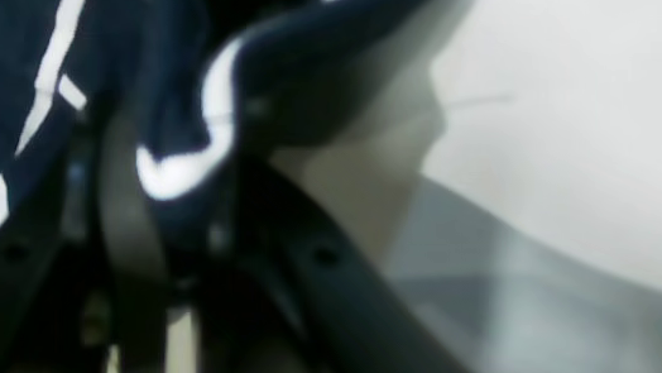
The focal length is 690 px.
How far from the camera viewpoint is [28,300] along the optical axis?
0.069m

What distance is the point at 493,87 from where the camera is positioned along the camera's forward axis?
0.100m

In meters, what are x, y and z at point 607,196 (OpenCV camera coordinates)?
(0.035, 0.001, 0.102)

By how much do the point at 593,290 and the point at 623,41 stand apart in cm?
3.4

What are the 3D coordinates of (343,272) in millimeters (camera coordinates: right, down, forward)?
(1, 10, 81)

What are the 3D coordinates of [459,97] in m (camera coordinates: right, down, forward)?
(0.016, -0.012, 0.099)

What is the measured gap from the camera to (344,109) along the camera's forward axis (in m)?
0.103

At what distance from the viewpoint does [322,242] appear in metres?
0.086

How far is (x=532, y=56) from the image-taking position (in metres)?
0.099

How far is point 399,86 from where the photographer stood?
0.326 feet

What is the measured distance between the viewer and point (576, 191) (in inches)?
4.06

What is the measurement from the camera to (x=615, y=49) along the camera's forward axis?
96mm

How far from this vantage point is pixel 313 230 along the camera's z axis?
0.088m
